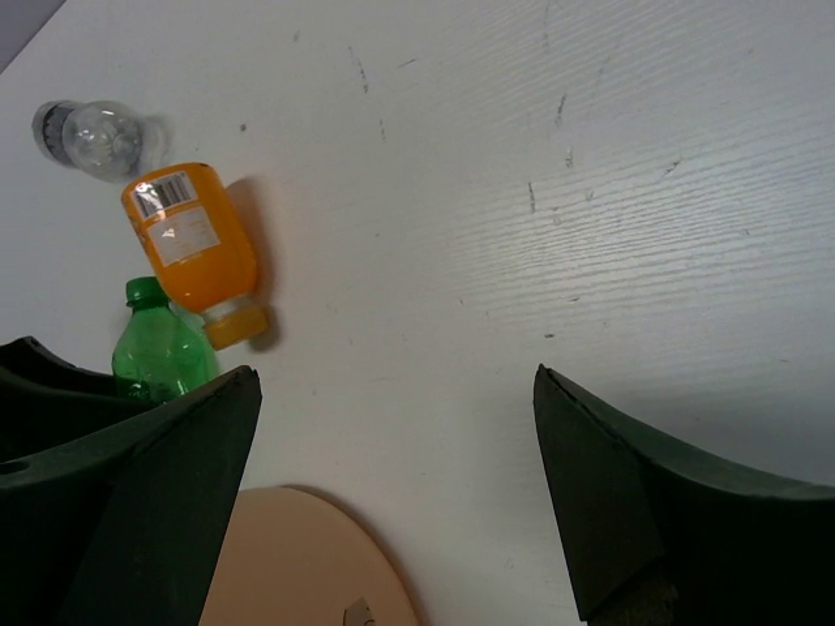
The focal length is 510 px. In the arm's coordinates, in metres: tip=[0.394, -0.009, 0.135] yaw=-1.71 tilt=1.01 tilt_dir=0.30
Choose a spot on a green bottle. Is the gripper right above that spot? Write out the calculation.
Green bottle: at (161, 356)
Spot straight below the gripper: (541, 352)
Gap right in the picture ≈ -0.250 m
Gap up in the picture ≈ -0.013 m
Picture right, in the arm's axes = (cos(yaw), sin(yaw)) = (cos(-1.71), sin(-1.71)) = (-0.139, -0.990)
Picture up, in the arm's axes = (-sin(yaw), cos(yaw)) = (0.990, -0.139)
Move = gap right × picture right + gap up × picture up = -0.250 × (-0.139, -0.990) + (-0.013) × (0.990, -0.139) = (0.022, 0.249) m
New position = tip + move = (0.394, -0.009) + (0.022, 0.249) = (0.416, 0.240) m
Length of the move = √(0.022² + 0.249²) = 0.250 m
Lined up (within 0.02 m)? 0.250 ≥ 0.02, so no
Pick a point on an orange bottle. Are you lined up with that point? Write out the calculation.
Orange bottle: at (197, 240)
Spot straight below the gripper: (541, 352)
Gap right in the picture ≈ -0.206 m
Gap up in the picture ≈ 0.063 m
Picture right, in the arm's axes = (cos(yaw), sin(yaw)) = (cos(-1.71), sin(-1.71)) = (-0.139, -0.990)
Picture up, in the arm's axes = (-sin(yaw), cos(yaw)) = (0.990, -0.139)
Move = gap right × picture right + gap up × picture up = -0.206 × (-0.139, -0.990) + 0.063 × (0.990, -0.139) = (0.091, 0.195) m
New position = tip + move = (0.394, -0.009) + (0.091, 0.195) = (0.485, 0.186) m
Length of the move = √(0.091² + 0.195²) = 0.215 m
Lined up (within 0.02 m)? 0.215 ≥ 0.02, so no
